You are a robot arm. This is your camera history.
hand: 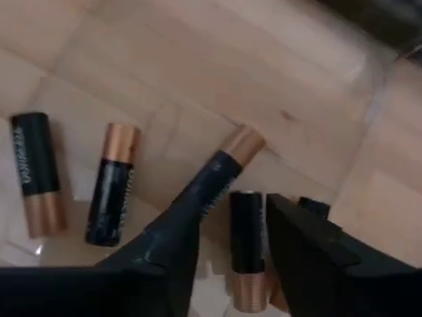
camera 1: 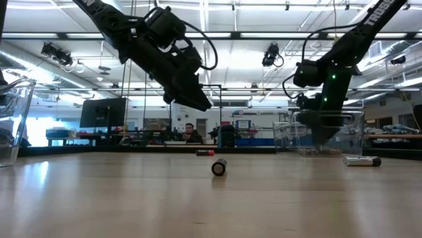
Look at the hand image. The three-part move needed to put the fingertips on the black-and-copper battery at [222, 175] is 0.2cm left, 0.6cm up and 1.4cm forward.
